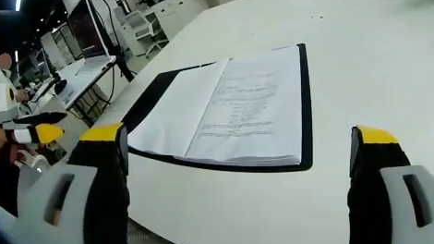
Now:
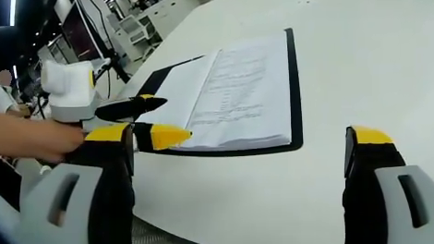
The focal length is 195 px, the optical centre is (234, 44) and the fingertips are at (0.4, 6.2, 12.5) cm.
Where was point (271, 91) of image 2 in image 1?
[283, 108]
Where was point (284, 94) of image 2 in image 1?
[296, 113]
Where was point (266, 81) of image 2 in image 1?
[278, 98]
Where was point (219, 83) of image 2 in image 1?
[229, 95]
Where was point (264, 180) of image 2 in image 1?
[272, 197]
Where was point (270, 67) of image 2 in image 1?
[282, 83]
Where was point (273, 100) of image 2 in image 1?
[285, 118]
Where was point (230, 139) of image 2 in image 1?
[239, 155]
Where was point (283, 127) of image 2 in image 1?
[294, 147]
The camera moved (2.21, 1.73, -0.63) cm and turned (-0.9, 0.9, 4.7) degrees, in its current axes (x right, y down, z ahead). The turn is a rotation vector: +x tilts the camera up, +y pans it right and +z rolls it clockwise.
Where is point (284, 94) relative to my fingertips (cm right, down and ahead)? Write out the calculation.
In image 1: (296, 113)
Lens distortion: too large to triangulate
Depth by eye ≈ 28.8 cm
Right of the camera ≈ 7.7 cm
Down from the camera ≈ 7.7 cm
From the fingertips = (right, down, depth) − fingertips = (7.7, 7.7, 28.8) − (0.4, 6.2, 12.5) = (7.3, 1.5, 16.3) cm
Would closing now pinch that exact spot? no
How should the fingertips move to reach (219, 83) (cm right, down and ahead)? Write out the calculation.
In image 1: (229, 95)
Lens distortion: small
Without the rotation = (229, 95) rotated by (0.9, -0.9, -4.7) degrees = (230, 92)
Disparity in x = 230 − 219 = 11 px
Pixels from centre = 230 − 234 = -4 px
Depth = (focal length × move right − pixels from centre × move ahead) / disparity = (195 × 2.21 − (-4) × (-0.63)) / 11 = (430.95 − 2.52) / 11 = 428.43 / 11 = 38.9 cm
Right of the camera ≈ -3.1 cm
Down from the camera ≈ 7.9 cm
From the fingertips = (right, down, depth) − fingertips = (-3.1, 7.9, 38.9) − (0.4, 6.2, 12.5) = (-3.5, 1.7, 26.4) cm
Would closing now pinch that exact spot? no
